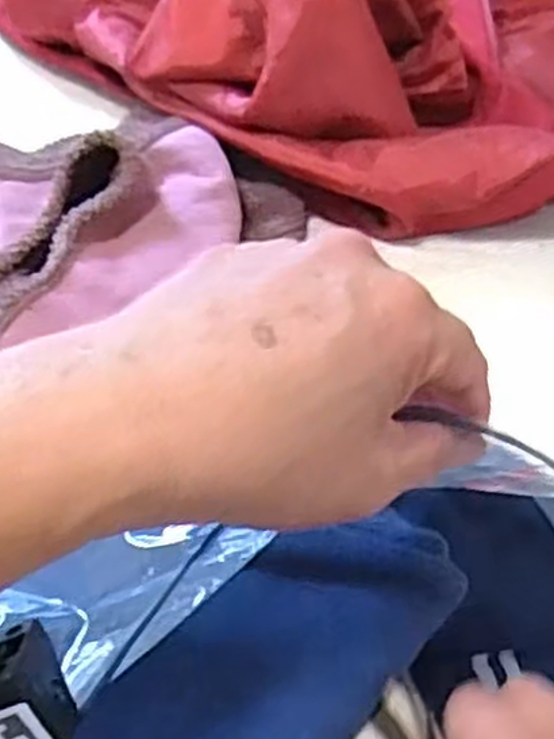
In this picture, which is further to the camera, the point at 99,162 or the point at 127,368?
the point at 99,162

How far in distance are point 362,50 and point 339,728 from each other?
56.1 centimetres

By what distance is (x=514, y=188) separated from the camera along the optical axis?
0.738m

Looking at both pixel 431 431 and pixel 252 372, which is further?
pixel 431 431

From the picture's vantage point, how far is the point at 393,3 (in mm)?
764

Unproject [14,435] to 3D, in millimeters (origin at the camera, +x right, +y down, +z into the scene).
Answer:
(-55, 15, 209)

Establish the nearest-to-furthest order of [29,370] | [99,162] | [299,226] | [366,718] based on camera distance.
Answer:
[29,370]
[366,718]
[99,162]
[299,226]

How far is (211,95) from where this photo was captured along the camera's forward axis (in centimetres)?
84.3

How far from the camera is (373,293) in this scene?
24.8 centimetres

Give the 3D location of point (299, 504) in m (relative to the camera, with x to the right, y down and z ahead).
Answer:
(0.006, 0.034, 0.237)

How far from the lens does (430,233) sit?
0.774 metres

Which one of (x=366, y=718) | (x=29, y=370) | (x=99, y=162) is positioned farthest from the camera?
(x=99, y=162)

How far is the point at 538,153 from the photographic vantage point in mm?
736

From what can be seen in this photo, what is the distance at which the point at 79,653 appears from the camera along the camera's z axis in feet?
1.048

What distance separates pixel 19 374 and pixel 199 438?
0.042m

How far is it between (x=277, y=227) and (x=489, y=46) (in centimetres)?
27.1

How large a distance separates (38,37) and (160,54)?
0.644 feet

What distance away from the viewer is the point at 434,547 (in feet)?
1.141

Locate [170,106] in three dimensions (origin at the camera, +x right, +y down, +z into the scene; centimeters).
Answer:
(-8.8, -22.1, 86.3)

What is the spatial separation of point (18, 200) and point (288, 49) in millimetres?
243

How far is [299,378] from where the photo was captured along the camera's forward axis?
231mm

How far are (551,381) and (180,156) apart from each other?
354mm

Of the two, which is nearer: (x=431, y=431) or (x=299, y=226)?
(x=431, y=431)
